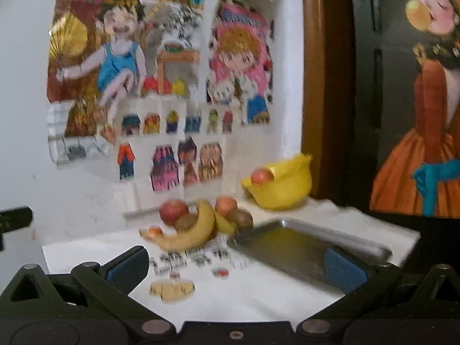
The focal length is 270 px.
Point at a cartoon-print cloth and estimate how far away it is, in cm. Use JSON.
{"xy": [230, 289], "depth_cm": 40.8}
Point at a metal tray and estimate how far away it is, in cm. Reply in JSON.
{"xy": [291, 246], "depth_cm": 54.4}
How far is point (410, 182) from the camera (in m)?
0.925
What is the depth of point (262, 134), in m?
0.846
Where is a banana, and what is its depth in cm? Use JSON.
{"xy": [228, 228], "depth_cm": 59.3}
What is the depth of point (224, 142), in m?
0.749
